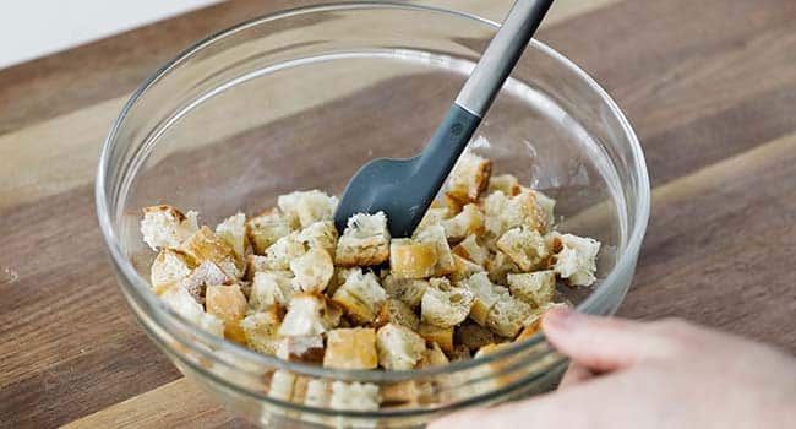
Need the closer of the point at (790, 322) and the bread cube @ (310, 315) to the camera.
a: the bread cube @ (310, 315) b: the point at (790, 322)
a
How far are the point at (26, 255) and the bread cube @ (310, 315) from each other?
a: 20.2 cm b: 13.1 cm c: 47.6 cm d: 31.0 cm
a
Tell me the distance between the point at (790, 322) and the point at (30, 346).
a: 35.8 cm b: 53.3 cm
a
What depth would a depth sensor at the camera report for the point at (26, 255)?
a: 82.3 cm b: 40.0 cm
a
